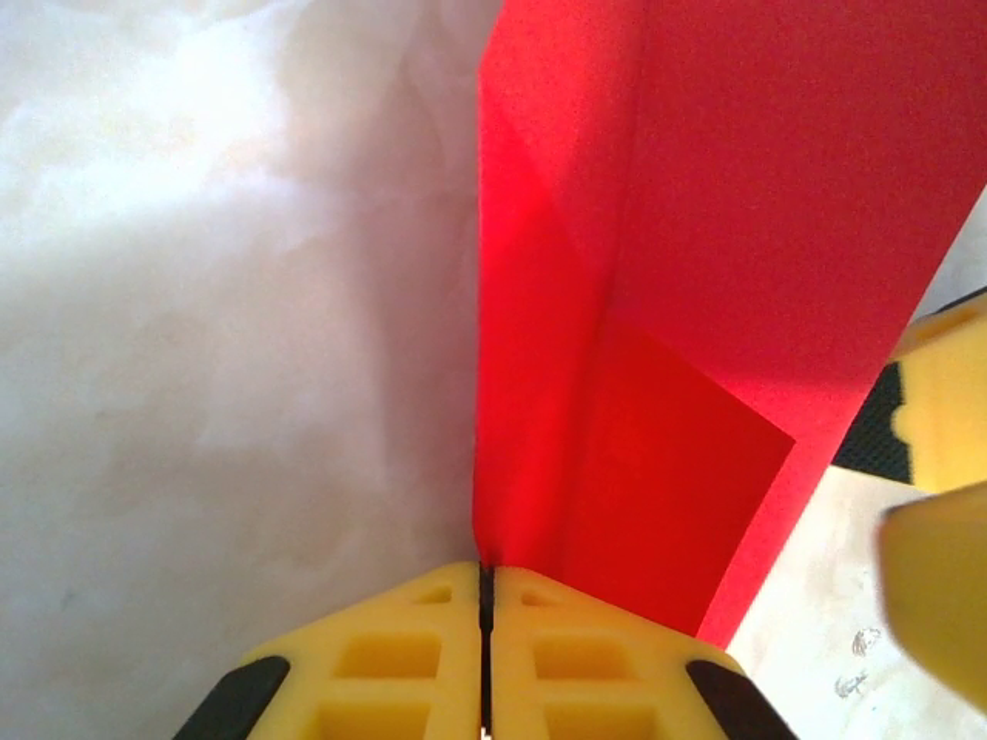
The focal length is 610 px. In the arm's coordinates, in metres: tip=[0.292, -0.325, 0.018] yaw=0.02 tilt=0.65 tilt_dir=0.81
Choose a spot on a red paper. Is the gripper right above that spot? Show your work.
Red paper: at (731, 188)
Where the gripper would land: (479, 590)
Offset right in the image ≈ 0.037 m
Offset up in the image ≈ 0.065 m
Image right, in the arm's axes = (cos(yaw), sin(yaw)) = (cos(0.02), sin(0.02)) = (1.000, 0.020)
Image up, in the arm's axes = (-sin(yaw), cos(yaw)) = (-0.020, 1.000)
Move = offset right × image right + offset up × image up = 0.037 × (1.000, 0.020) + 0.065 × (-0.020, 1.000) = (0.036, 0.066) m
Goal = tip + move = (0.292, -0.325) + (0.036, 0.066) = (0.328, -0.259) m
Length of the move = √(0.036² + 0.066²) = 0.075 m
Lined up (within 0.02 m)? 0.075 ≥ 0.02, so no
